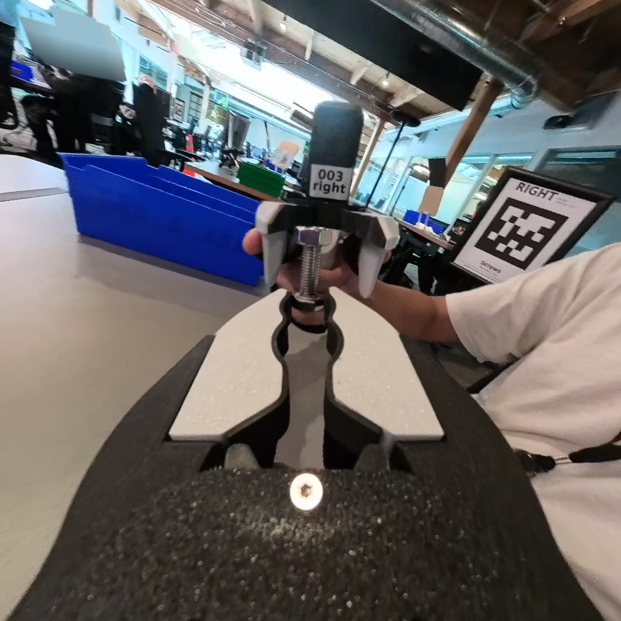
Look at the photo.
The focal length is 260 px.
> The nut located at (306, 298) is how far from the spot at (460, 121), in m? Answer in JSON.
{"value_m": 6.152}
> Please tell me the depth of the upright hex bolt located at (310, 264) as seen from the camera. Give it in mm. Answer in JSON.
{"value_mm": 127}
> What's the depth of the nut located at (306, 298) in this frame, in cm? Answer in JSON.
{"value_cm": 13.3}
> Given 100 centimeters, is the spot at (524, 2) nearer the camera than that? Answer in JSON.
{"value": false}
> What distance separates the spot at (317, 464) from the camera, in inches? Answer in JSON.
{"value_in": 8.2}
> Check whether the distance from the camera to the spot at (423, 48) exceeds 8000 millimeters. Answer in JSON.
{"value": false}
